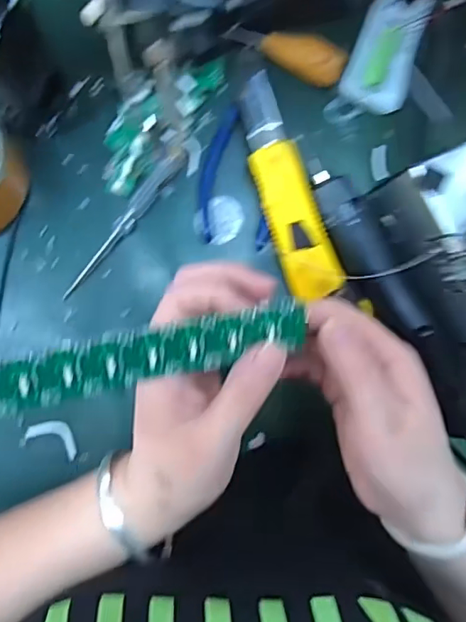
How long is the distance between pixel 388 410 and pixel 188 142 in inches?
9.14

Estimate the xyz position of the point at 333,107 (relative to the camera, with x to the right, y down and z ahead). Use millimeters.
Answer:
(78, -158, 380)

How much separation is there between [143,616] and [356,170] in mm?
311

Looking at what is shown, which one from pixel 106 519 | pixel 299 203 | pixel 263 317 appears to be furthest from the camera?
pixel 299 203

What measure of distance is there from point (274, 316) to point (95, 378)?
0.09 meters

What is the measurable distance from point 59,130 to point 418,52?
0.910 ft

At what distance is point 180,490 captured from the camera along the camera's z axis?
0.27 m

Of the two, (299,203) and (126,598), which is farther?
(299,203)

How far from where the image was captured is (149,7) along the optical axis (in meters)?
0.22

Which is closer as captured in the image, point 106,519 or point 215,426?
point 215,426

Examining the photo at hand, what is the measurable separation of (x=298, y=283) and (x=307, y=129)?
12.1 cm

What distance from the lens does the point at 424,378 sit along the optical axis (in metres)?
0.29

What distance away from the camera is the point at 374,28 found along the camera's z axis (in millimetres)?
366

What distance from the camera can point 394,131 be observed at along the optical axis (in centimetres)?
38.0

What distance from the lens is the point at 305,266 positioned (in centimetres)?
36.2

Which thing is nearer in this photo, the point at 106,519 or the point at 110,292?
the point at 106,519

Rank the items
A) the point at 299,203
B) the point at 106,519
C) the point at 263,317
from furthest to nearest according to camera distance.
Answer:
the point at 299,203
the point at 106,519
the point at 263,317

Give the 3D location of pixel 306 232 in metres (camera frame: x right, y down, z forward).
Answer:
(0.052, -0.057, 0.358)

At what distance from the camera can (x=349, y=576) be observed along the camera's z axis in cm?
29.5

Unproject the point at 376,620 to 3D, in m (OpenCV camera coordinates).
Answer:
(0.068, 0.145, 0.267)

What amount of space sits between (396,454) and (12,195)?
30.4cm

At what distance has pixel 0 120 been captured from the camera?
341 millimetres

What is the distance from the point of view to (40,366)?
234 mm
